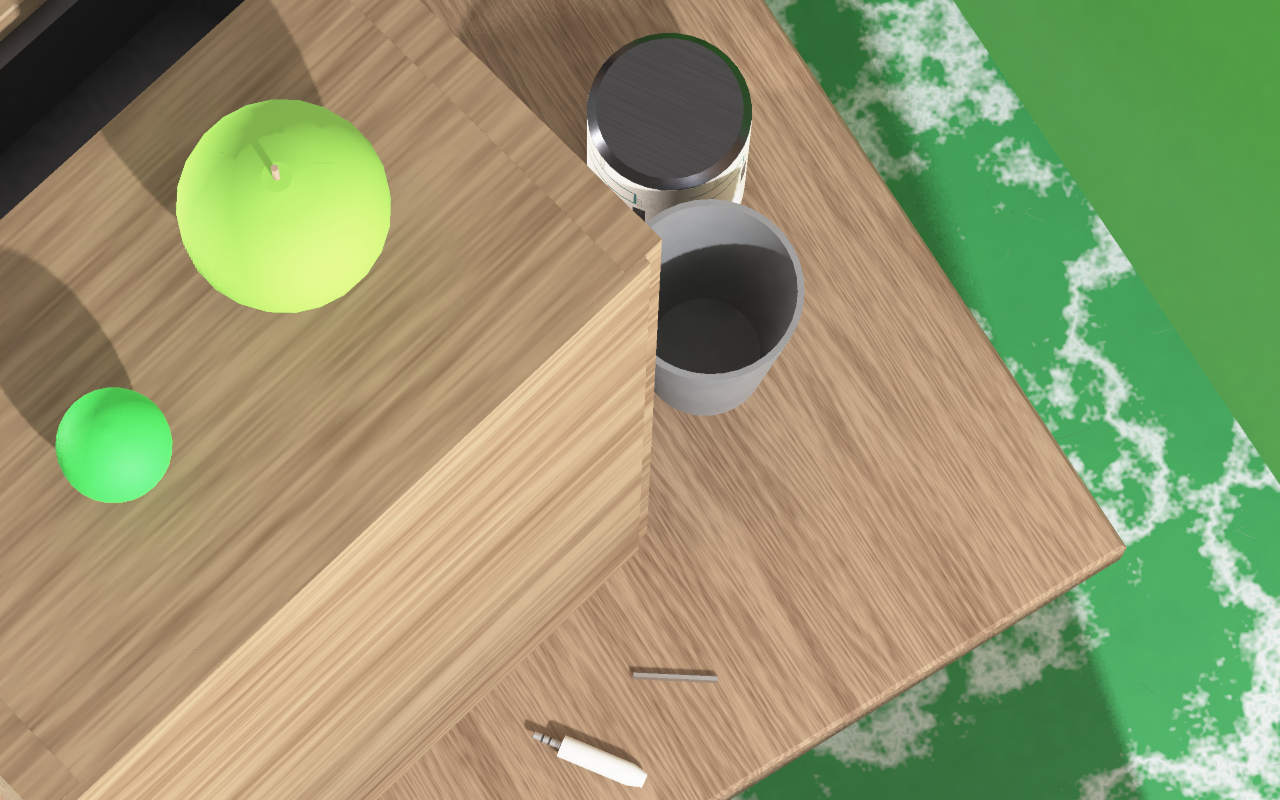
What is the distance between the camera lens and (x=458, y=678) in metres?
1.847

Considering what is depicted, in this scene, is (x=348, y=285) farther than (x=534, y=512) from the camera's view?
No

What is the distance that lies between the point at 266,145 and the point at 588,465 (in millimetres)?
305

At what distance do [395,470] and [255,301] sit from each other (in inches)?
3.10

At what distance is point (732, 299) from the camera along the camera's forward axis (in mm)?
1974

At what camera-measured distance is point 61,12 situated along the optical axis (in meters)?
1.558

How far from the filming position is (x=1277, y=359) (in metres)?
2.539

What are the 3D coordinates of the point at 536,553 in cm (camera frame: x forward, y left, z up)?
(176.1, 4.3, -6.4)

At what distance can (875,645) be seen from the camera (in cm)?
194.6

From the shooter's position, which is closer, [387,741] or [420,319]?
[420,319]

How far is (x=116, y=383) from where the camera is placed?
1.485 metres

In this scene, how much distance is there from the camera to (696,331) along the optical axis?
197.8 centimetres

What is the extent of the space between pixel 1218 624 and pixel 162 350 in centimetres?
129.6

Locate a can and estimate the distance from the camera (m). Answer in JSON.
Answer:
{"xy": [669, 123], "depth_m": 1.892}

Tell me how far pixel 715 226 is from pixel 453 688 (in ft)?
0.783

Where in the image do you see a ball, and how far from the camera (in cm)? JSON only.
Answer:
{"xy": [113, 445], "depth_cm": 143.9}

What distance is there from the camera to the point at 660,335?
1.978 meters

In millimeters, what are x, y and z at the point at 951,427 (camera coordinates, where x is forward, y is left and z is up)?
(1972, -145, -13)

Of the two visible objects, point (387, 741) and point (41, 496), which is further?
point (387, 741)
